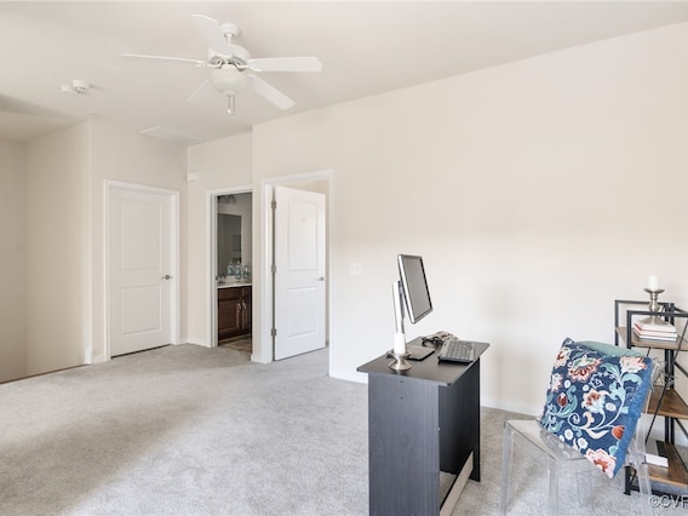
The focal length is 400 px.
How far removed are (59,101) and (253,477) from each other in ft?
12.6

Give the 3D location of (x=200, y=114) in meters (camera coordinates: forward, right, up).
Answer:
(4.15, -1.49, 1.49)

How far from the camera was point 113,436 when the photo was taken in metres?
2.62

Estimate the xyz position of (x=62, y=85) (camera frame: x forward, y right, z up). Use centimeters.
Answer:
(342, -243, 149)

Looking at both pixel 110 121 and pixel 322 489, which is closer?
pixel 322 489

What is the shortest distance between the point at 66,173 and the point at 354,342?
3925mm

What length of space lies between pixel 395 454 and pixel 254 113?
355 centimetres

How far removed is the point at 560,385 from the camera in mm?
1790

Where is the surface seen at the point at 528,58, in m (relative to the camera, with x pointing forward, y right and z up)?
(3.00, 1.36, 1.47)

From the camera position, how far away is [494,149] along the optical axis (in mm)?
3133

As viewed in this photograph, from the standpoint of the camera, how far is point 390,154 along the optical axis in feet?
11.8

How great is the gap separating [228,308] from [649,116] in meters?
4.91

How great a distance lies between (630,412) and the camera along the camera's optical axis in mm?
1532

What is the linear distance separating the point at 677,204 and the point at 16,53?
15.2 ft

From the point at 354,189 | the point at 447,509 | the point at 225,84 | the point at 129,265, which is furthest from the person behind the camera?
the point at 129,265

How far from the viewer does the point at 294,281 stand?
4721mm

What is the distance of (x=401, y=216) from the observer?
3543 mm

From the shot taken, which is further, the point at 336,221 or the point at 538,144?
the point at 336,221

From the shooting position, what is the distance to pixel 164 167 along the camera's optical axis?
5122 mm

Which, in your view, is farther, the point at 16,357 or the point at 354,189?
the point at 16,357

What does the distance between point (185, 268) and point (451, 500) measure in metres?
4.49

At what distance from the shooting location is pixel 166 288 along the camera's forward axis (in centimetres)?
520

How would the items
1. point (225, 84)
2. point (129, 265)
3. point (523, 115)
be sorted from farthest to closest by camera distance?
point (129, 265) > point (523, 115) > point (225, 84)
